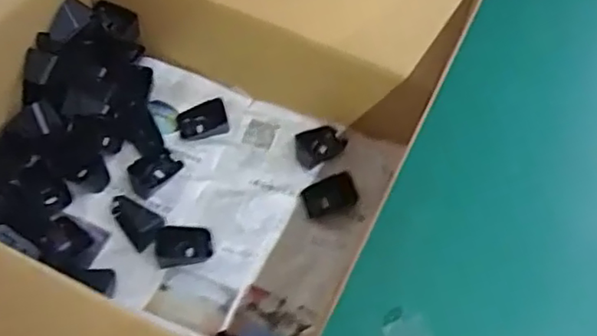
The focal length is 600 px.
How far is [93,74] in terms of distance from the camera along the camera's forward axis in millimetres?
825

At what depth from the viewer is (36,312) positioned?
0.552 m

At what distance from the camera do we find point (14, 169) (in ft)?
2.521

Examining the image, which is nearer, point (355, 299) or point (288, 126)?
point (355, 299)

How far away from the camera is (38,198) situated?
30.21 inches

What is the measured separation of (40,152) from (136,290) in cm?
22.3

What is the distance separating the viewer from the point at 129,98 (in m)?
0.827

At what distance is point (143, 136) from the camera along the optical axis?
813mm

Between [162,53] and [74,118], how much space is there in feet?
0.494

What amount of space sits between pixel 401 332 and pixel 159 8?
0.550 m

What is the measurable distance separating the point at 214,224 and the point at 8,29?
1.111 feet

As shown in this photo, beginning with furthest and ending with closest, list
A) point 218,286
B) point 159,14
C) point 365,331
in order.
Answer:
point 159,14, point 218,286, point 365,331

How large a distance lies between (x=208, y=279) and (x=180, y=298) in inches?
1.53

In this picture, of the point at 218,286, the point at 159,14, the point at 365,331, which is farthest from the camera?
the point at 159,14

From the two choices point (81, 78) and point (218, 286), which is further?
point (81, 78)

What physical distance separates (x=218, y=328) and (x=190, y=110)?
29.9cm

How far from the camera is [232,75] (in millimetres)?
809

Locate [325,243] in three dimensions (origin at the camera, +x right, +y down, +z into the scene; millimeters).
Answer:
(33, 91, 737)

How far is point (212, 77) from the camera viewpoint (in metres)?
0.838

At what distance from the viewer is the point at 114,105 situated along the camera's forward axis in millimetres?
823

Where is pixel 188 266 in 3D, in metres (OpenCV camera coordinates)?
(-0.130, 0.116, 0.729)

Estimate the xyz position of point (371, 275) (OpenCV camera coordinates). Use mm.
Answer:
(52, 76, 436)

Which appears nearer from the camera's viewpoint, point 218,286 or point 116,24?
point 218,286
